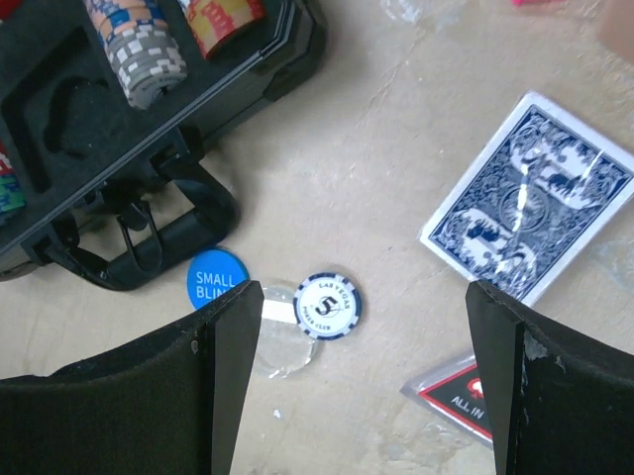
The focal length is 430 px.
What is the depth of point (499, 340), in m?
0.113
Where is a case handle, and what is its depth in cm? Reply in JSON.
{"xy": [172, 233], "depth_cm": 27.4}
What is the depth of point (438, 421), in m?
0.248
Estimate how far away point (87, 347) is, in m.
0.349
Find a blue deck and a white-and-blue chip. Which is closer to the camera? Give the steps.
Blue deck: pixel (535, 198), depth ≈ 20.1 cm
White-and-blue chip: pixel (327, 307), depth ≈ 25.4 cm
Compare the depths: 20.1 < 25.4
Answer: blue deck
